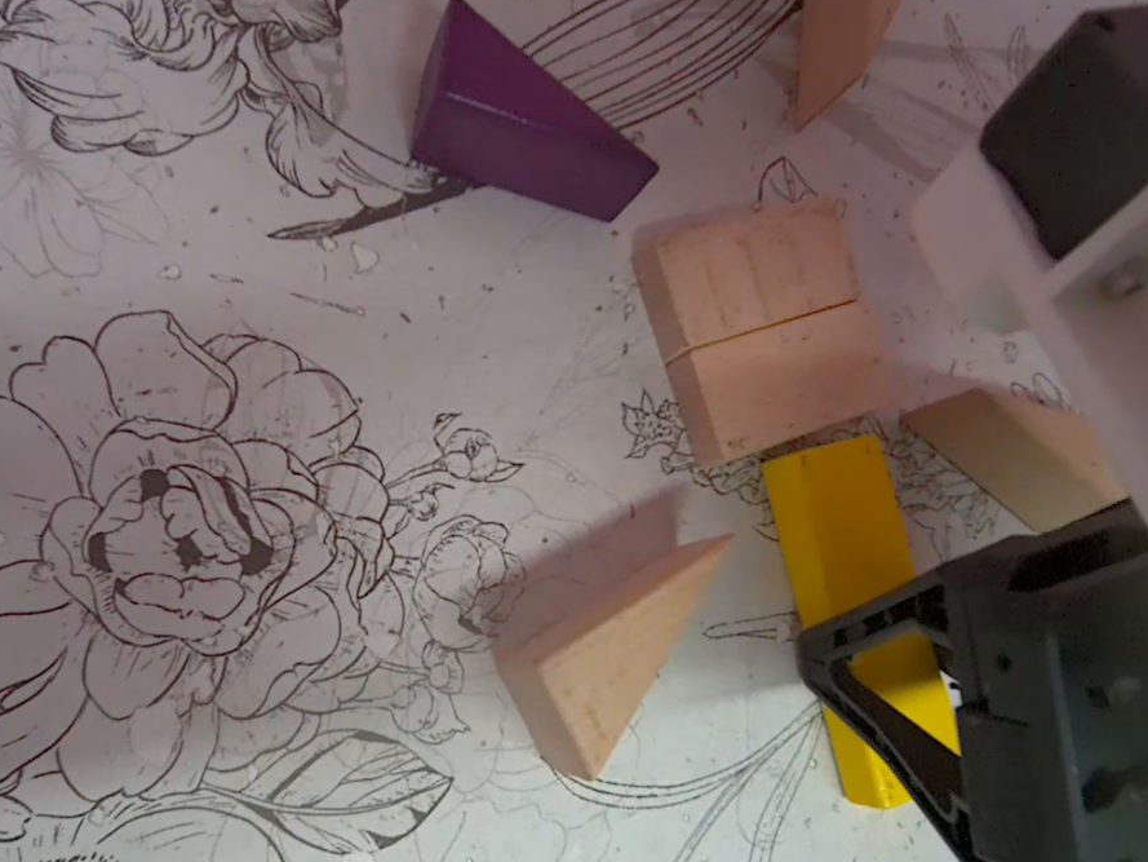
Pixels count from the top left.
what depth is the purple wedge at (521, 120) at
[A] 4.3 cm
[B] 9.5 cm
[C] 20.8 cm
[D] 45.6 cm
C

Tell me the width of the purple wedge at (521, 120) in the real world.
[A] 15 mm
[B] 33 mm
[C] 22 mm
B

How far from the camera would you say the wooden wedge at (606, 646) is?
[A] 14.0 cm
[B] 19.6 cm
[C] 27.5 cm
B

